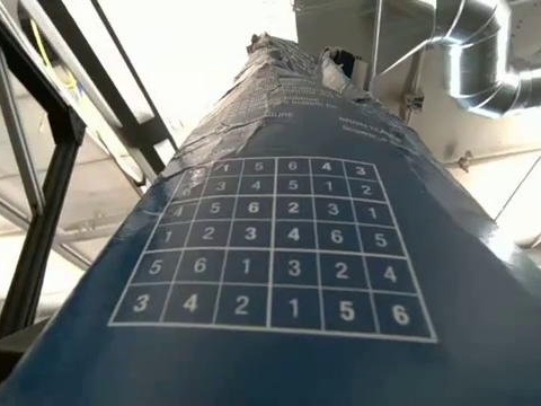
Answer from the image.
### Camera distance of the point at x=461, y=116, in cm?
253.5 centimetres

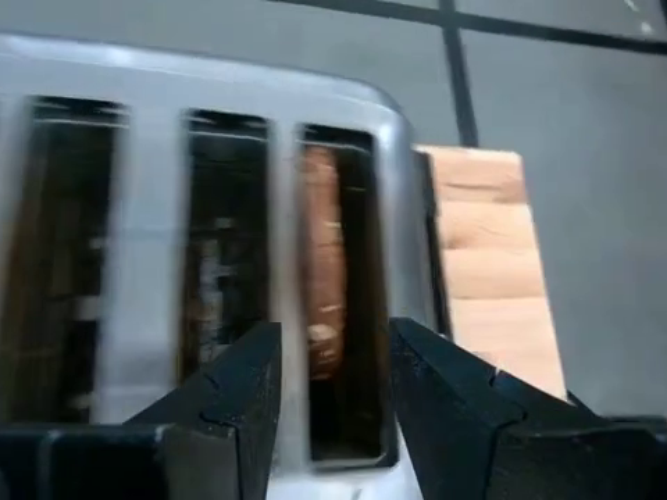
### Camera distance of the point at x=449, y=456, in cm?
7.8 centimetres

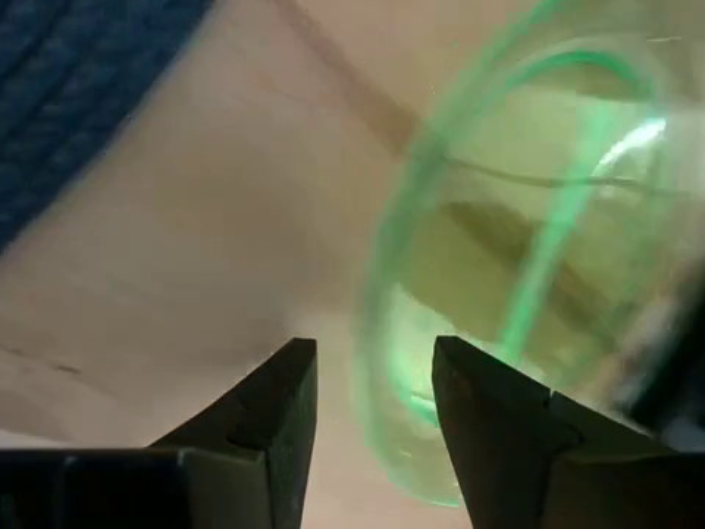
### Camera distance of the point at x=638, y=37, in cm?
13.7 centimetres

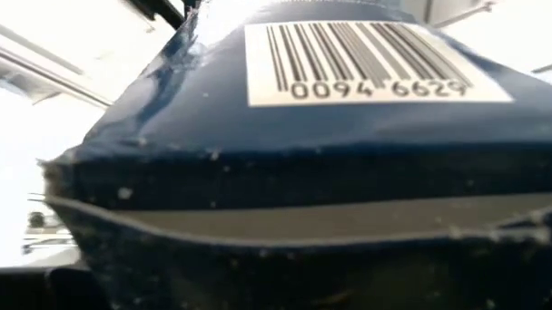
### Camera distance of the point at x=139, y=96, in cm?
6.2 centimetres

